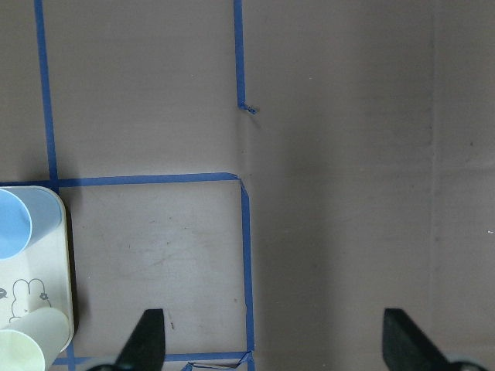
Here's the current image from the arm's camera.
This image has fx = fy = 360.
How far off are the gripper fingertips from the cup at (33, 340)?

0.354 metres.

